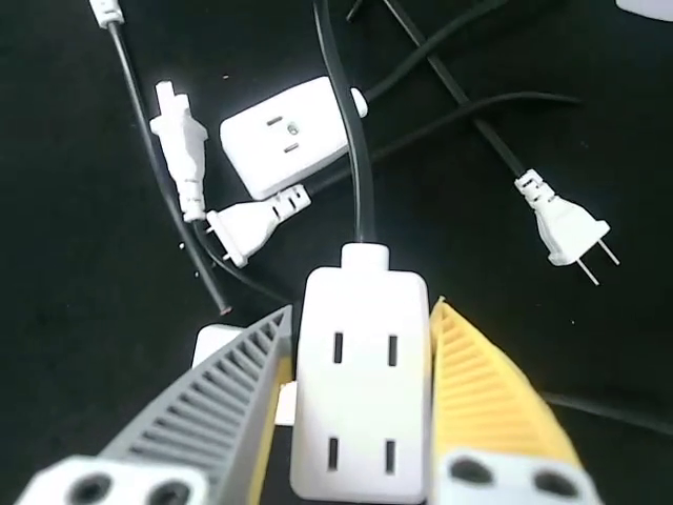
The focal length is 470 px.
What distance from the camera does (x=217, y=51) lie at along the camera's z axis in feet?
0.626

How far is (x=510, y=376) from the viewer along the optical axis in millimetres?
100

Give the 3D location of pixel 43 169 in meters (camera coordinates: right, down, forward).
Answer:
(-0.111, -0.032, 0.181)

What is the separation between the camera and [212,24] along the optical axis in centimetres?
19.2

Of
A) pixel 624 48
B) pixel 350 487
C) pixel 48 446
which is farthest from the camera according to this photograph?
pixel 624 48

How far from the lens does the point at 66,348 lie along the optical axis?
17.5cm

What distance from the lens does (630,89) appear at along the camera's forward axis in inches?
7.96

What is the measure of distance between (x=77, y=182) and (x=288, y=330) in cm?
11.7

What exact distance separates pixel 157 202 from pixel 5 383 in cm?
8.4

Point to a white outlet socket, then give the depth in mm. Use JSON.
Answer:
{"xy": [362, 406], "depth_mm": 110}

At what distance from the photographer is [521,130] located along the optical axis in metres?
0.197

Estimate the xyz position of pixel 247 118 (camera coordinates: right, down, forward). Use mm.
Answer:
(-32, -48, 169)

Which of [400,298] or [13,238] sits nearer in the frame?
[400,298]

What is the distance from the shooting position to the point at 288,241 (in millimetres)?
185

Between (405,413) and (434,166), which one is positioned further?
(434,166)

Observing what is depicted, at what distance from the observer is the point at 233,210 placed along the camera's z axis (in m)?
0.174
